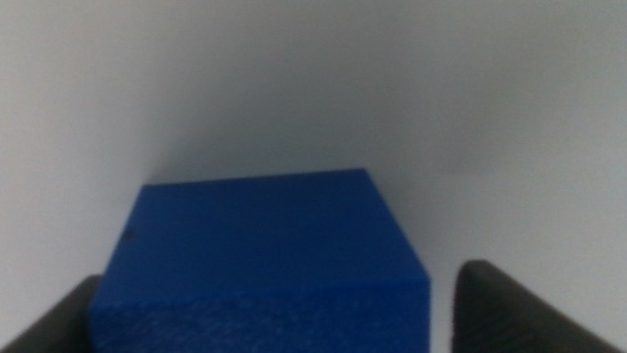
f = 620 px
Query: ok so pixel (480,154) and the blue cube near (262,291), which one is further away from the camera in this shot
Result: Pixel (480,154)
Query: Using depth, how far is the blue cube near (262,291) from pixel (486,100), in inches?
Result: 3.1 inches
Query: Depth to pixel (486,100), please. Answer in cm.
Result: 13.9 centimeters
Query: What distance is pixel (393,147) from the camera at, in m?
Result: 0.140 meters
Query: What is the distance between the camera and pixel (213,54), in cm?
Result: 12.9 centimeters
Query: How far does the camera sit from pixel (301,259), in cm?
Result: 9.2 centimeters
